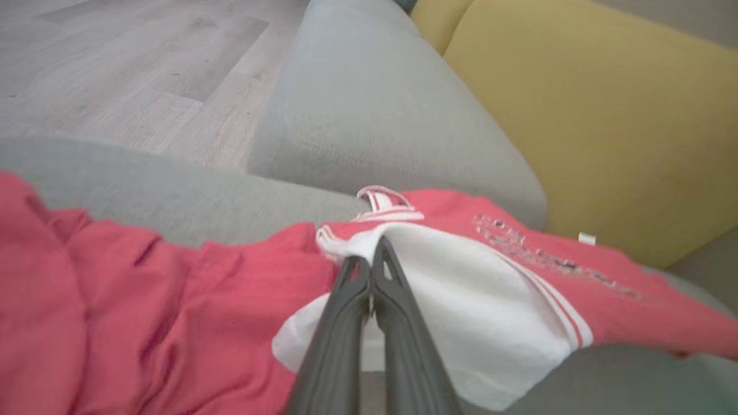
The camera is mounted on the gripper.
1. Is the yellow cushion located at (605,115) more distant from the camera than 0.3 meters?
Yes.
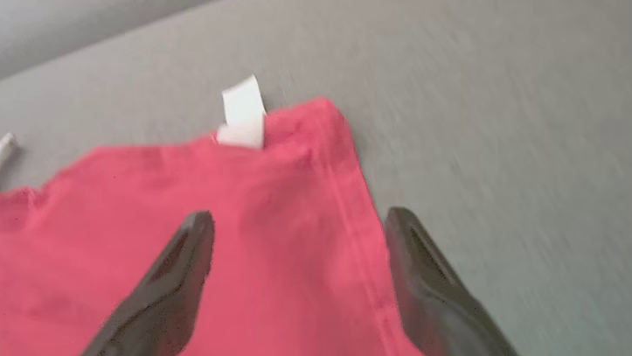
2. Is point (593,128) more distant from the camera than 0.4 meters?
No.
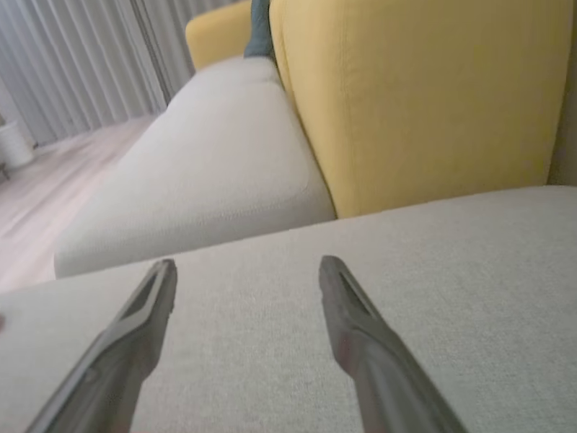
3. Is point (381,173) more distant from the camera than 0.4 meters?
Yes.
